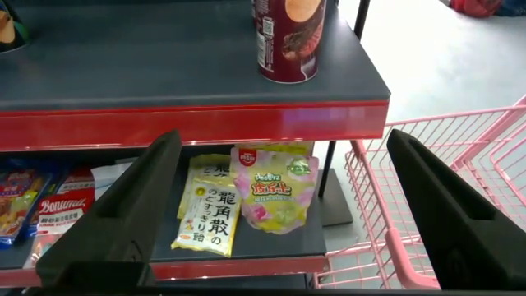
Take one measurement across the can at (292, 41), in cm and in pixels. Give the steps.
Physical span ≈ 6.1 cm
Edge pixels: (257, 41), (319, 41)
Span in pixels = 319 − 257 = 62 px
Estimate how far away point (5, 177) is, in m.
0.674
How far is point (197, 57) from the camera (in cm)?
33.2
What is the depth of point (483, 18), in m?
2.461
